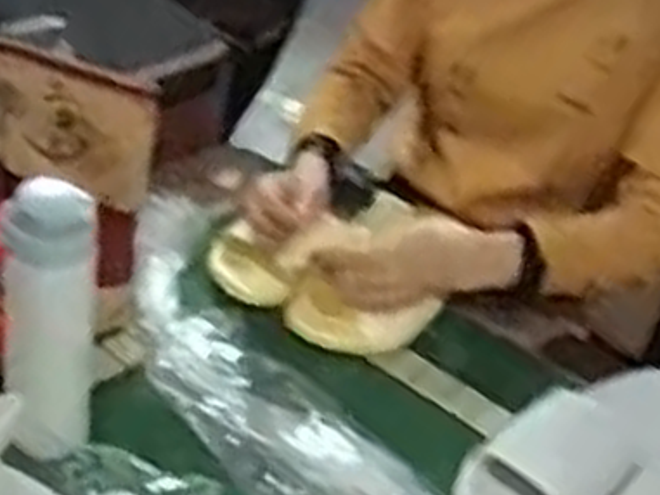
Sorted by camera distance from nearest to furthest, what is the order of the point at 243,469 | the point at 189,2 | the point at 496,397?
the point at 243,469 < the point at 496,397 < the point at 189,2

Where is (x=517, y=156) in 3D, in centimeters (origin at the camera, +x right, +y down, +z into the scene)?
(18.4, -9.0, 130.3)

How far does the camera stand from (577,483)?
98.2 centimetres

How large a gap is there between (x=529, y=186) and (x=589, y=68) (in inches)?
5.03

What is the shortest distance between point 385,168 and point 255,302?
27.3cm

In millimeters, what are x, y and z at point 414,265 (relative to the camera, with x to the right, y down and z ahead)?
(72, 15, 1136)

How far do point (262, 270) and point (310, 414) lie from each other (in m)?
0.179

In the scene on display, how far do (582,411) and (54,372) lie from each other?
0.403 meters

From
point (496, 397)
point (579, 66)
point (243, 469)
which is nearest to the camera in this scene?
point (243, 469)

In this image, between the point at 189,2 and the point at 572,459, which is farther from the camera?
the point at 189,2

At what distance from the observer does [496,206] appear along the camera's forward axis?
131.4 centimetres

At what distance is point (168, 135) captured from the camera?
4.502ft

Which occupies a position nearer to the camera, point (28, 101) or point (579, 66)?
point (28, 101)

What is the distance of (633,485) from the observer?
3.219 ft

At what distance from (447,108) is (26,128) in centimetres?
45.9

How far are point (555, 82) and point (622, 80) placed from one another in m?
0.068

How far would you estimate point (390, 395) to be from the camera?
114.7 cm

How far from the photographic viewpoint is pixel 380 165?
4.509 ft

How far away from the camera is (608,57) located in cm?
120.6

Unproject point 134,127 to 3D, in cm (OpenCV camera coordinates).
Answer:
(-15.4, -9.5, 101.8)

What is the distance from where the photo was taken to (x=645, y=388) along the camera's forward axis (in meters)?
1.067

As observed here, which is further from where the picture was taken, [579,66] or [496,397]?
[579,66]

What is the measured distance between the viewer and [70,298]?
36.65 inches
